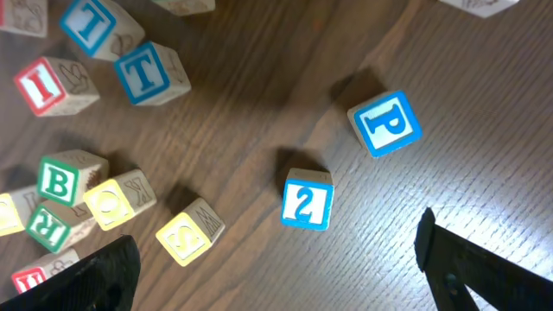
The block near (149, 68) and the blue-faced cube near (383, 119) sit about 6 inches from each other.
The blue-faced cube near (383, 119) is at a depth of 6 inches.
